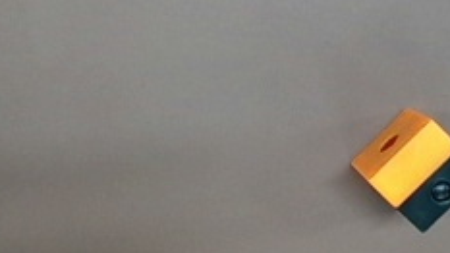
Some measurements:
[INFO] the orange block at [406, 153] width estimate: 7.1 cm.
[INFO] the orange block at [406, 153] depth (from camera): 60.1 cm.
